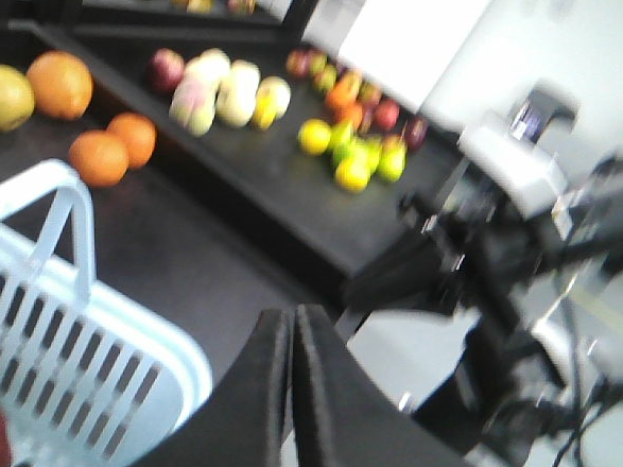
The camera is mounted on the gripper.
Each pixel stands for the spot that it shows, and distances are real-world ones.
[INFO] direct distance the spot at pixel (474, 381)–the spot at pixel (116, 47): 915 mm
[INFO] far object the spot at pixel (116, 47) vs the spot at pixel (569, 263): the spot at pixel (116, 47)
[INFO] camera-nearest of the spot at pixel (176, 175) and the spot at pixel (218, 115): the spot at pixel (176, 175)
[INFO] the spot at pixel (474, 381) camera depth: 501 mm
[INFO] the spot at pixel (312, 176) z distance from camera: 1153 mm
